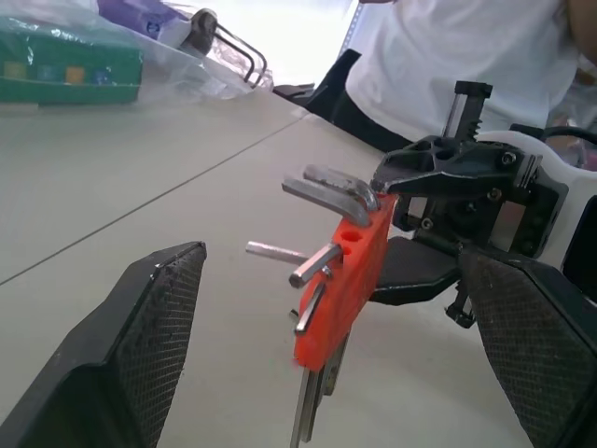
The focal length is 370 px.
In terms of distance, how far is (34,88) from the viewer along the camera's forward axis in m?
0.364

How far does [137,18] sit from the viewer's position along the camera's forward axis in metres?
0.537

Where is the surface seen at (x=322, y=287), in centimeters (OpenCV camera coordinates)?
(0.6, 1.4, 8.7)

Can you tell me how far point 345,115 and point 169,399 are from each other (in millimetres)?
760

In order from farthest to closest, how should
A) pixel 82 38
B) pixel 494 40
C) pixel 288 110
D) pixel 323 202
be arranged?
pixel 288 110
pixel 494 40
pixel 82 38
pixel 323 202

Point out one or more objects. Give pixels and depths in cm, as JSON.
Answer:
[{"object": "white shirt", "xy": [467, 55], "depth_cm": 61.3}, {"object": "holder", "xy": [344, 280], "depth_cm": 9.1}]

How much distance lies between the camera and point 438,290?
5.46 inches

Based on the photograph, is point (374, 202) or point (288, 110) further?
point (288, 110)

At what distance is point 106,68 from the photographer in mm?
416

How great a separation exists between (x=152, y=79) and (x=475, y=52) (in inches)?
20.08

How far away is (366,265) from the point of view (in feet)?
0.349

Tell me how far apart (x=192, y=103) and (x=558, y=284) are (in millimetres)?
558

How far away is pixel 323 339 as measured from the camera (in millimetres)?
82

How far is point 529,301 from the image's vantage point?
7.2cm

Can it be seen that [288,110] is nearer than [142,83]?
No

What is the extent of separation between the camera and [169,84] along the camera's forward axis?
0.530 metres

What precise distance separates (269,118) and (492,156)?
543 mm

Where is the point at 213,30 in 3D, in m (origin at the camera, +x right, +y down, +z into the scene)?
(-0.144, -0.330, 0.615)
